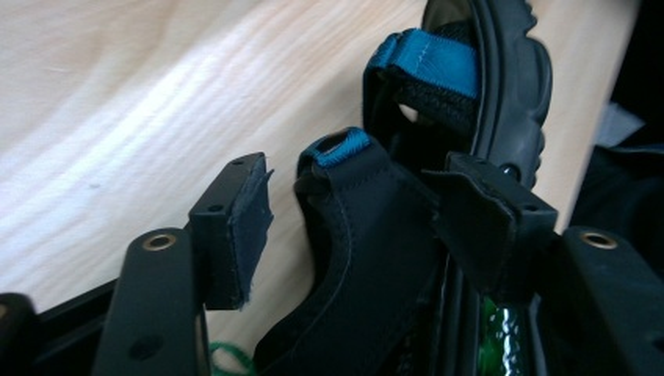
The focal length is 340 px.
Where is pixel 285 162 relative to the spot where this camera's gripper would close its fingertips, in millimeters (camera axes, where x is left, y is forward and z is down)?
(27, 57, -8)

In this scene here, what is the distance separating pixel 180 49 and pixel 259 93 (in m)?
0.043

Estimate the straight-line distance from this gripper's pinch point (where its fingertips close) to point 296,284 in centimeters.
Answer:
6.3

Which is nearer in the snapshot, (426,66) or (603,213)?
(426,66)

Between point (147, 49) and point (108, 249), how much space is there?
0.316 feet

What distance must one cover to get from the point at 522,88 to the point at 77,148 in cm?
17.1

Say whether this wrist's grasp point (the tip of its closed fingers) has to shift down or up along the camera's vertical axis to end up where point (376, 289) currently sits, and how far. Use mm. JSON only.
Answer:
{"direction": "down", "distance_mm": 32}

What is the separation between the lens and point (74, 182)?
0.132 metres

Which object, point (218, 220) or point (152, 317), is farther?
point (218, 220)

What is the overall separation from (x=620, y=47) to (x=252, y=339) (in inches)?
15.97

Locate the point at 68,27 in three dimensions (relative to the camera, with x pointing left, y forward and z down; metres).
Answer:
(0.120, 0.153, -0.073)

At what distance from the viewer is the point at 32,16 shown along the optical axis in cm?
15.0

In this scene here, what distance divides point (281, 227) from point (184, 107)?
0.072 meters

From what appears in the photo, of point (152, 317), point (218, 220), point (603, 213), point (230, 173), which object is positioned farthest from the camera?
point (603, 213)

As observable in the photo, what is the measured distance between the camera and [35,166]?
13.0 cm

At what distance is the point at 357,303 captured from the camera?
9.0 centimetres

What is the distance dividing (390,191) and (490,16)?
0.077 meters

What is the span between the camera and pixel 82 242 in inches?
4.97

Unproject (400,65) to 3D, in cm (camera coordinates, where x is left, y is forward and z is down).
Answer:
(-2.5, 12.7, -4.6)

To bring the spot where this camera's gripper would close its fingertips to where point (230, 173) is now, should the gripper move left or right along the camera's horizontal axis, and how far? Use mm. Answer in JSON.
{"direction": "left", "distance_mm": 33}

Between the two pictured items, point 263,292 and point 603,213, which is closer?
point 263,292

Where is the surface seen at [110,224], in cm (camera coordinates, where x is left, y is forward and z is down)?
(8.6, 13.1, 1.4)

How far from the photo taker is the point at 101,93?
0.148 m

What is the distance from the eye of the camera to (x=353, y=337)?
0.088m

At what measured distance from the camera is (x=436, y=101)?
12.5cm

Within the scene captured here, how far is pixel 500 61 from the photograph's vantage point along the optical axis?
11.6cm

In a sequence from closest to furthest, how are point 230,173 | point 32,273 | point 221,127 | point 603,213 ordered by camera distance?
point 230,173 < point 32,273 < point 221,127 < point 603,213
